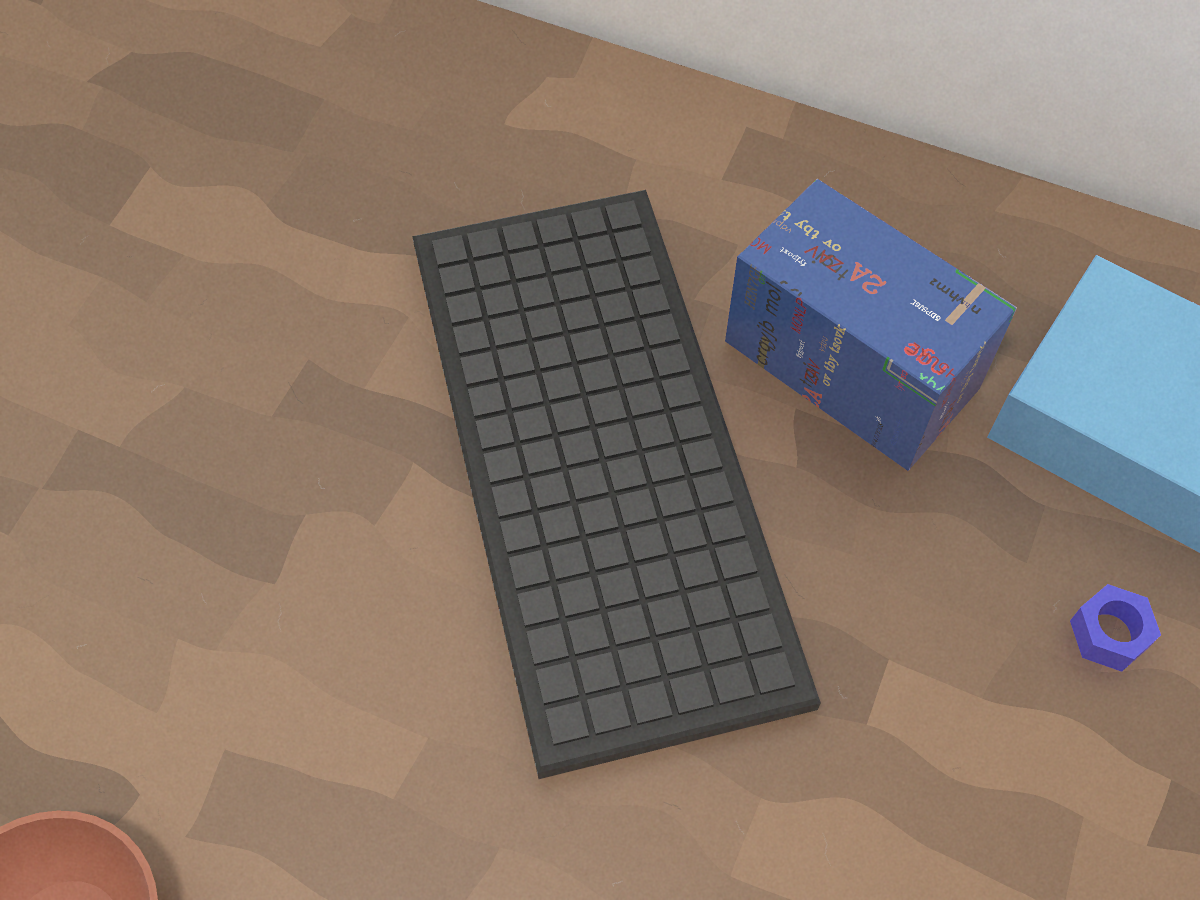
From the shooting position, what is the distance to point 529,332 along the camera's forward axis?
71.7 centimetres

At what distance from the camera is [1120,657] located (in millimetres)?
632

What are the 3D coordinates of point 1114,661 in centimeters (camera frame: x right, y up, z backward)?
(23.5, -9.7, -63.8)

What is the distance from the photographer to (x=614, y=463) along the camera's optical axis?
26.65 inches

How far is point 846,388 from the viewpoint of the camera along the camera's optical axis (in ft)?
2.230

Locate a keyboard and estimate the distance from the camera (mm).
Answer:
(606, 487), 671 mm

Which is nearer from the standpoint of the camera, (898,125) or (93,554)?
(93,554)

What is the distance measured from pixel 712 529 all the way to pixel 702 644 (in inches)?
2.28

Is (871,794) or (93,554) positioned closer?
(871,794)

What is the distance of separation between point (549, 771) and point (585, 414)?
0.583 ft

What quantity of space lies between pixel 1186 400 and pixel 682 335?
0.245 metres

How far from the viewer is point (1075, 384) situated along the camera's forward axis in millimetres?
668

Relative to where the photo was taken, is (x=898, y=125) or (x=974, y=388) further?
(x=898, y=125)

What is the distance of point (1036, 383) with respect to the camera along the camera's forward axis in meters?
0.668

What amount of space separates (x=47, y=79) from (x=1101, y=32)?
588mm

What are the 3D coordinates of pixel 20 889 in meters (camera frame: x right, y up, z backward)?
(-0.245, -0.186, -0.589)

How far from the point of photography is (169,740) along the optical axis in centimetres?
62.8

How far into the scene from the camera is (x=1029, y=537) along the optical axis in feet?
2.220
